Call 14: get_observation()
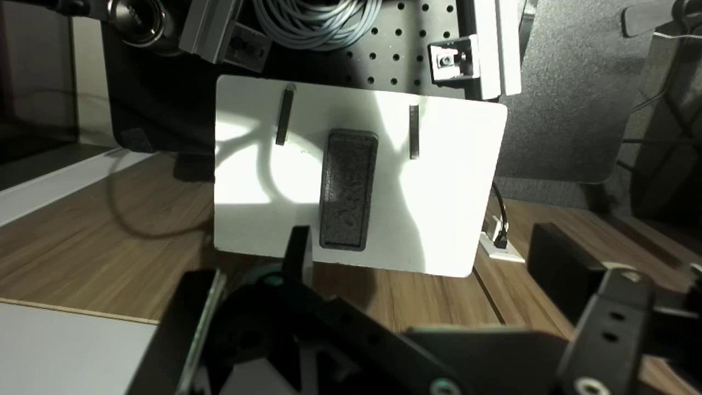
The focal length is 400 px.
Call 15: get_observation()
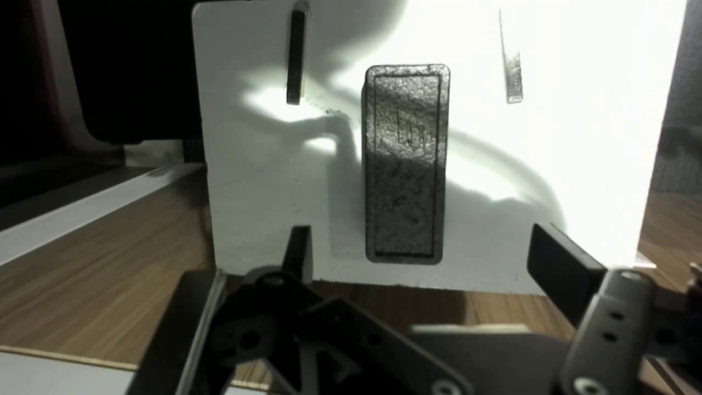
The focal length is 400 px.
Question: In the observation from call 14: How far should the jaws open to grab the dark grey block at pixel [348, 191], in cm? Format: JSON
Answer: {"estimate_cm": 5.5}

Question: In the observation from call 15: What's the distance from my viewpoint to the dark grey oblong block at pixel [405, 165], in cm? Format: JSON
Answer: {"estimate_cm": 26.4}

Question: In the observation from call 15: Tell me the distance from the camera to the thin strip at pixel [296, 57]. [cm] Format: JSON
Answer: {"estimate_cm": 27.9}

